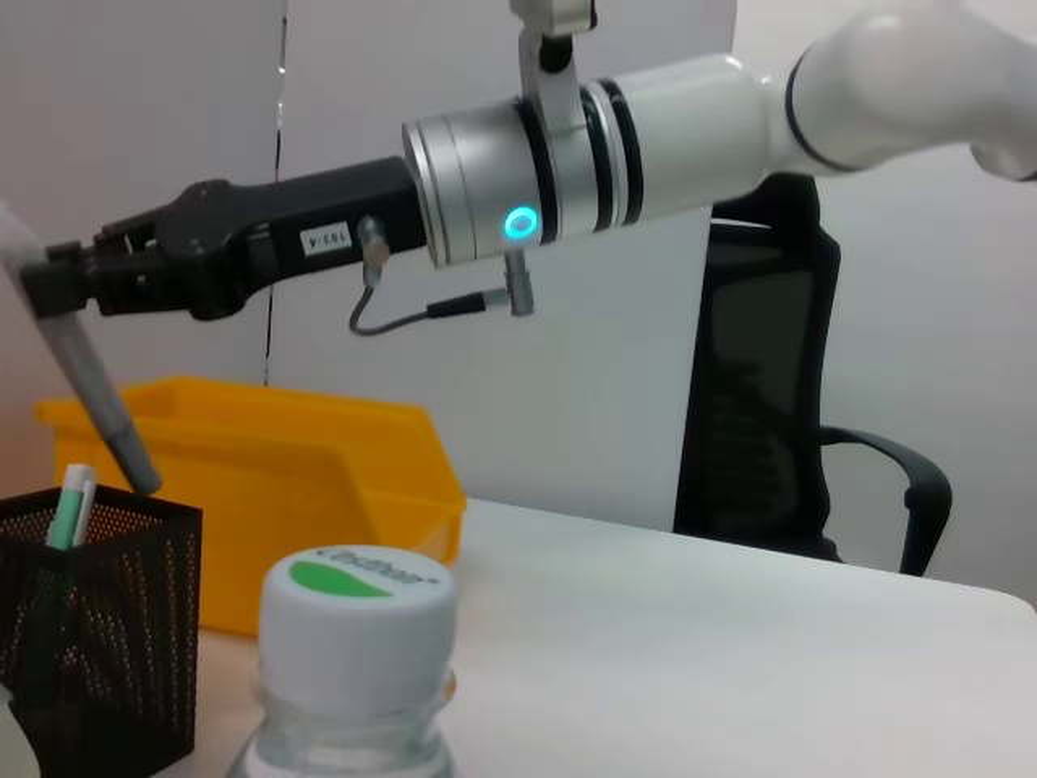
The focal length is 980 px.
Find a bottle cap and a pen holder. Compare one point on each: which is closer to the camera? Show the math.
Bottle cap: pixel (358, 619), depth ≈ 15.5 cm
Pen holder: pixel (99, 616), depth ≈ 38.4 cm
Compare the depths: 15.5 < 38.4
Closer to the camera: bottle cap
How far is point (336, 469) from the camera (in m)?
0.518
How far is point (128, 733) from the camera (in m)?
0.406
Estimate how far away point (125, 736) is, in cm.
40.5
